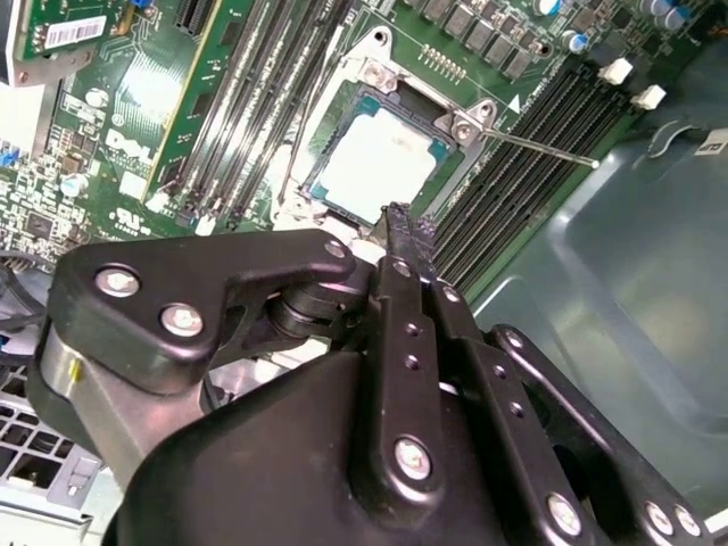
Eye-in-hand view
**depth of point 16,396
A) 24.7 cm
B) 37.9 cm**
A

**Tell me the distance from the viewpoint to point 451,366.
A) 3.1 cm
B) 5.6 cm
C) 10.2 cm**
C

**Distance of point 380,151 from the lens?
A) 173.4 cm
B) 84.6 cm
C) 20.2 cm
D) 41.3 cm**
C

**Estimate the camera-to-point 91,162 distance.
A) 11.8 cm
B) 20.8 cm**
B

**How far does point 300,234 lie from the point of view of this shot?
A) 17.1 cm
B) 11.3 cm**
B

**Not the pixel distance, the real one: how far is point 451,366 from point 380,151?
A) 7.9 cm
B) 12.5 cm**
B

